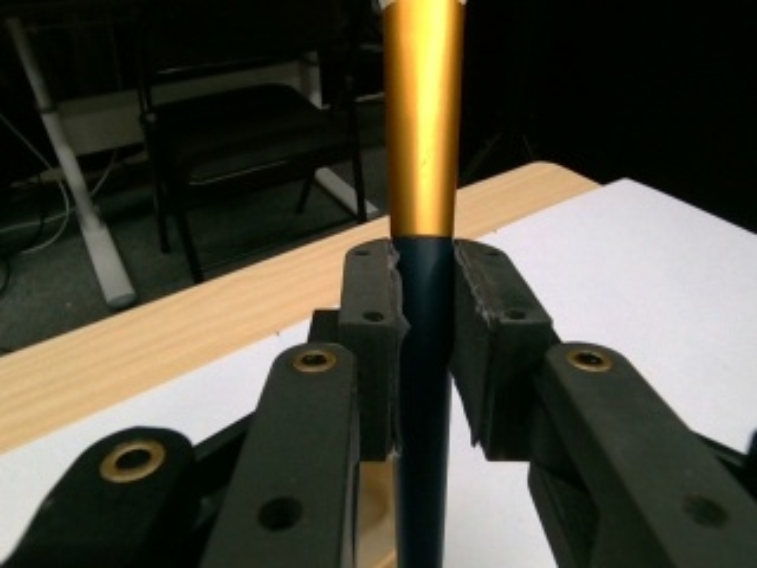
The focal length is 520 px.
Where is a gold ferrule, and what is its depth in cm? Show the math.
Position in the image: (424, 159)
Endpoints: (386, 118), (457, 118)
Apparent size = 457 - 386 = 71 px
Physical size ≈ 1.2 cm
Distance from the camera = focal length · physical size / apparent size = 520 · 1.2 / 71 = 8.8 cm
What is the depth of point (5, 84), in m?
1.28
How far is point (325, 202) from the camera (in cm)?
167.6
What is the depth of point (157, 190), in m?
1.28
